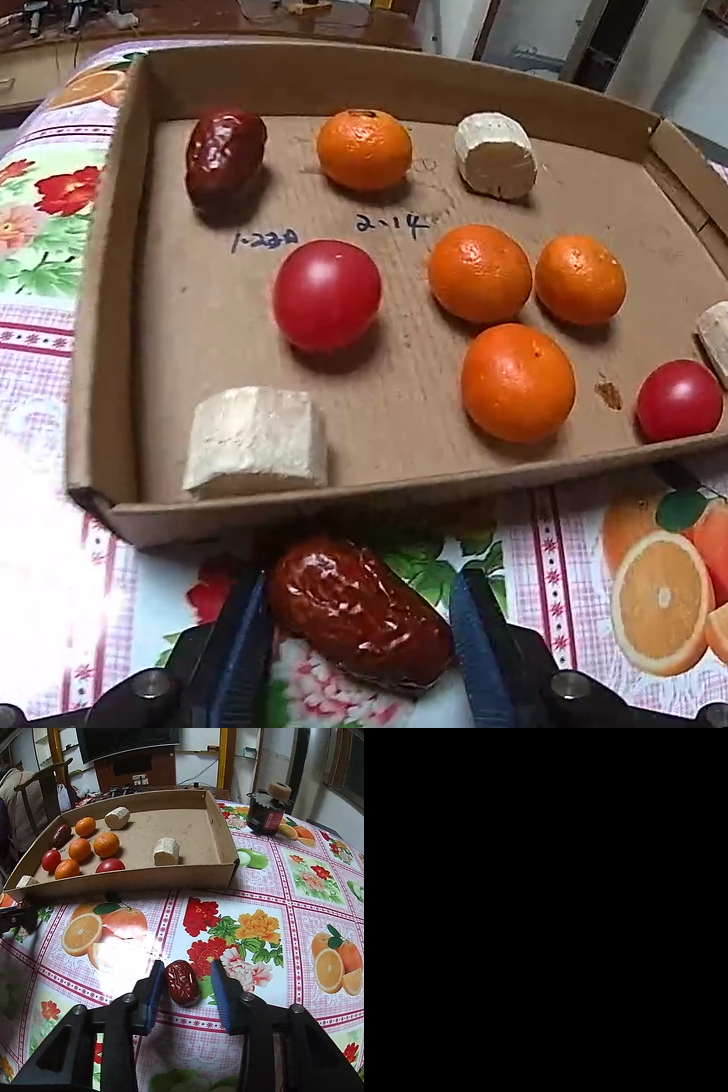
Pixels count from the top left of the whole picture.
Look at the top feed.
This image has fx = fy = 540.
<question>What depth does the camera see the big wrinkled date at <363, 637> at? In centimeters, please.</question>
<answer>The camera is 10.5 cm from the big wrinkled date at <363, 637>.</answer>
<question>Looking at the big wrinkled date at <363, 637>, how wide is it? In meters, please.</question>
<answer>0.024 m wide.</answer>
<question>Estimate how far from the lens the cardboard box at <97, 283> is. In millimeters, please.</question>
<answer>The depth is 109 mm.</answer>
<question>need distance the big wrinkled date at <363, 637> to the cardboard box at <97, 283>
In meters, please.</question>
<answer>Roughly 0.098 m in a straight line.</answer>
